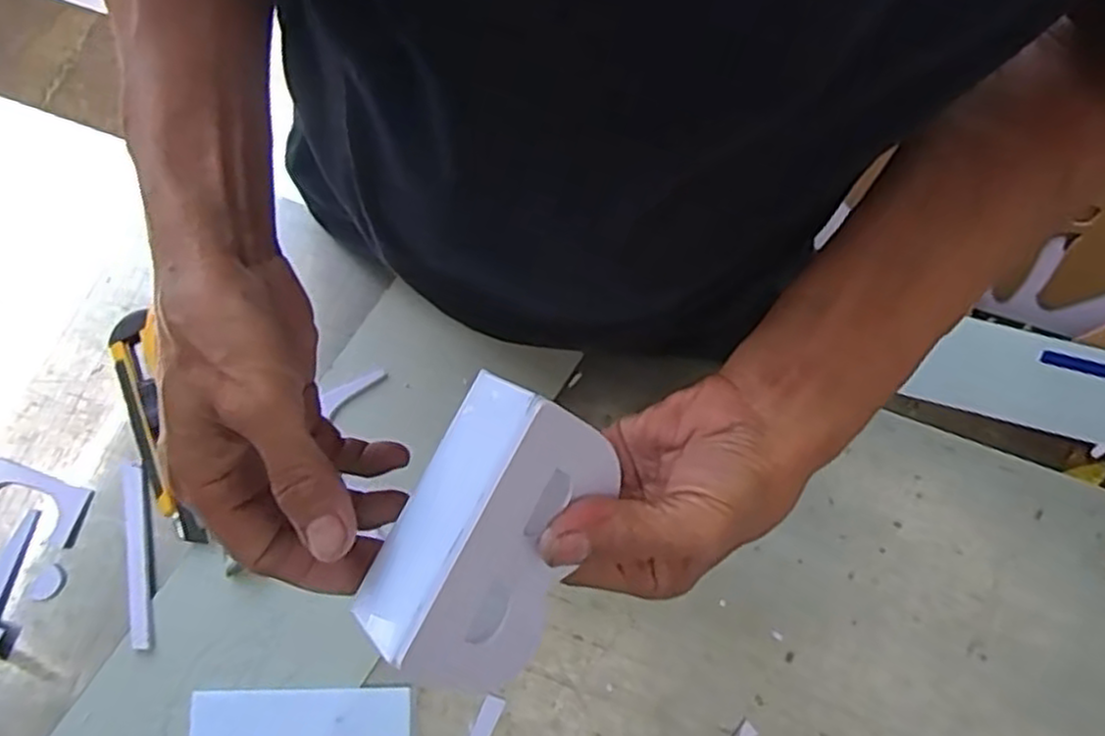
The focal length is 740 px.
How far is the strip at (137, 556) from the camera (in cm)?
47.5
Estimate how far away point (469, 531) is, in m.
0.265
